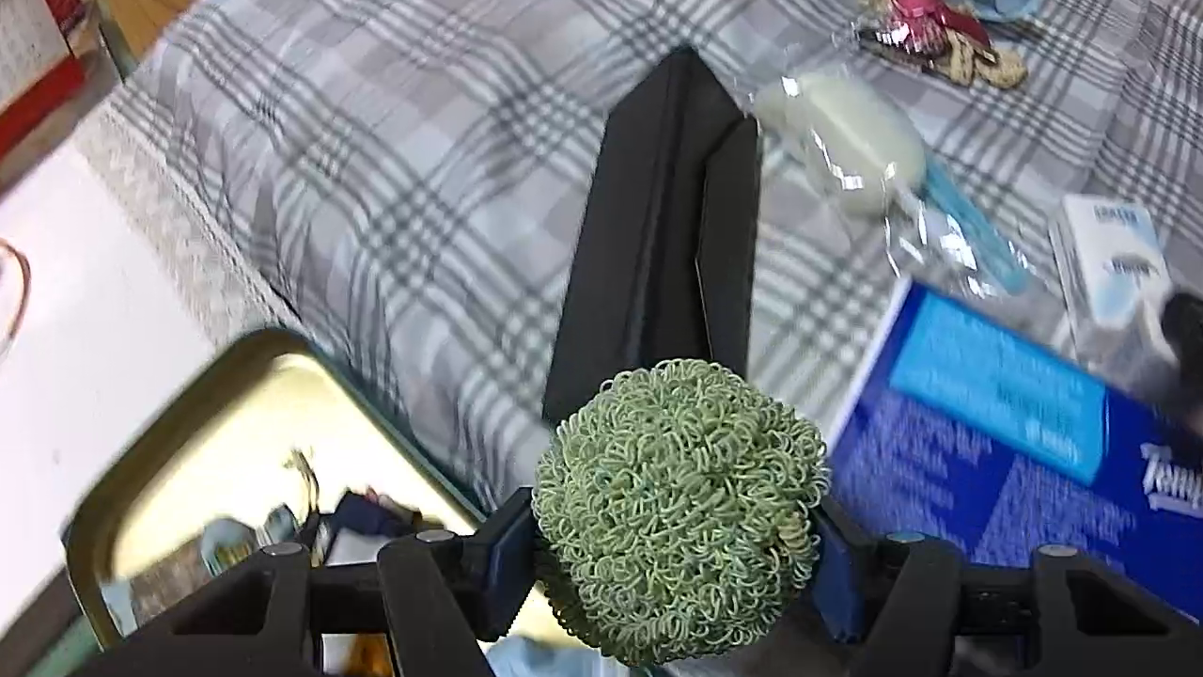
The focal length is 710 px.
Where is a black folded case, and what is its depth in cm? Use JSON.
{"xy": [661, 217], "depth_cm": 24.9}
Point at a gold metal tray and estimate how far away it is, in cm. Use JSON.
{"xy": [200, 424], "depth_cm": 32.5}
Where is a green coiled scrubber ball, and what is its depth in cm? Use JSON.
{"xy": [679, 513], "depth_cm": 12.0}
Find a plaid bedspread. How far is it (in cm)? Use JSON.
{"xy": [482, 10], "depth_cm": 38.0}
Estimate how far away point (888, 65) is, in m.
0.375
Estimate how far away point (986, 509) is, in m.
0.192
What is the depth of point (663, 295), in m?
0.237
